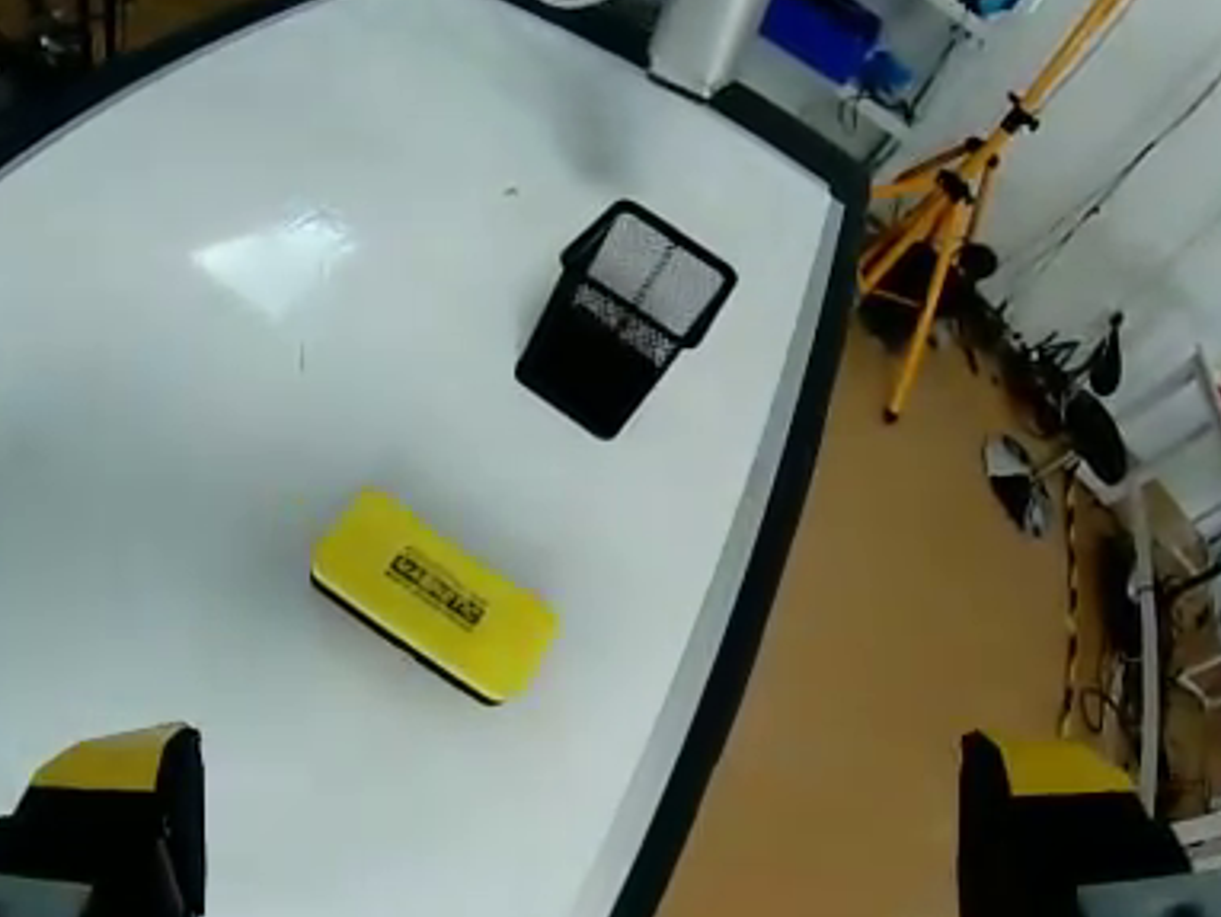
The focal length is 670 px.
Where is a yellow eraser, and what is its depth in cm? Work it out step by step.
Pixel: (385, 563)
Edge pixels: (333, 529), (536, 668)
Apparent size = sqrt((536 - 333)^2 + (668 - 529)^2) = 246 px
Actual size: about 10.8 cm
Depth = focal length * actual size / apparent size = 670 * 10.8 / 246 = 29.4 cm
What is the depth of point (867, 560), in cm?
148.7
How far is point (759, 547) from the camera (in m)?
0.394
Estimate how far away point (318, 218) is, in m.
0.401
